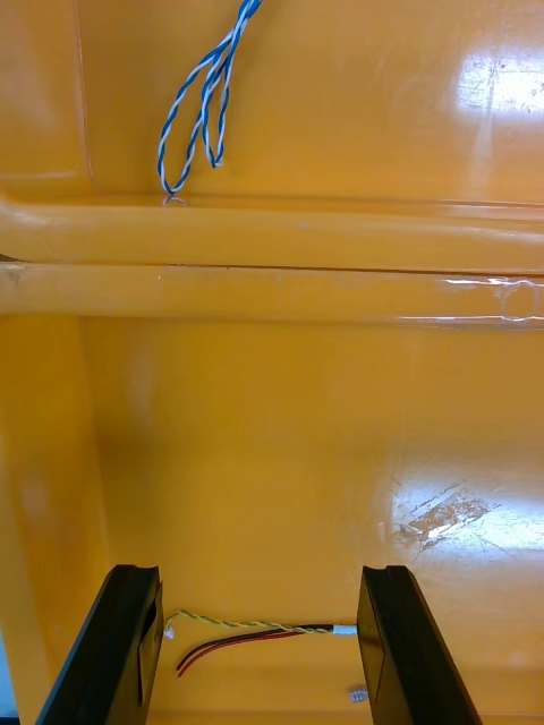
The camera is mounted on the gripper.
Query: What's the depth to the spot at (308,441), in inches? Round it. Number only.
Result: 8
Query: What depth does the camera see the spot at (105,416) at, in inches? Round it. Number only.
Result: 8
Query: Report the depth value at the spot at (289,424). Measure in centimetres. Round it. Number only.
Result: 21
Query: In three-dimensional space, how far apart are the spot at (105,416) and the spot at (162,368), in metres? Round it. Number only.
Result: 0.04
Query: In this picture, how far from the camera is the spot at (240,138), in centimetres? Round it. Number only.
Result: 17
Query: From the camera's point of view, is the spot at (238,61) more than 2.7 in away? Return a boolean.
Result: True
